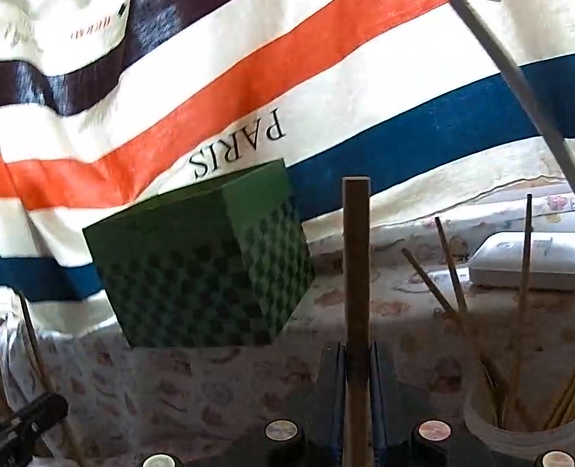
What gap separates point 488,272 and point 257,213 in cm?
19.5

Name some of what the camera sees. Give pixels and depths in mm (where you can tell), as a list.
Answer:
- wooden chopstick [354,279]: 107 mm
- white cup [529,430]

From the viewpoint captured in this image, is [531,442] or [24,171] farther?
[24,171]

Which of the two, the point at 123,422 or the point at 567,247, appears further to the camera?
the point at 123,422

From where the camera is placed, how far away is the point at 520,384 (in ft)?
0.875

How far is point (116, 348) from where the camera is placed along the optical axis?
1.425 feet

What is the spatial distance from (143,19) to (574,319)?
1.509 feet

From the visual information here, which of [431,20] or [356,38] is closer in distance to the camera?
[431,20]

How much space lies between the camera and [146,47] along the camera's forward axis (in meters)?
0.342

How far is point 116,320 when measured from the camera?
1.508ft

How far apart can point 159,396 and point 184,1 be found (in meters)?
0.424

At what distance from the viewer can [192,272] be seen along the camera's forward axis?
1.049 feet

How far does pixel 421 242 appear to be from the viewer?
385mm

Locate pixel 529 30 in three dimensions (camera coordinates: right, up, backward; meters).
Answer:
(0.172, 0.156, -0.230)

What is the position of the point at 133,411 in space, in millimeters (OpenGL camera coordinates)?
(-205, -220, -448)

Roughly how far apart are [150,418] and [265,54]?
0.447 metres

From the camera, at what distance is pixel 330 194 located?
42.2 centimetres

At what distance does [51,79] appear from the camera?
416 millimetres
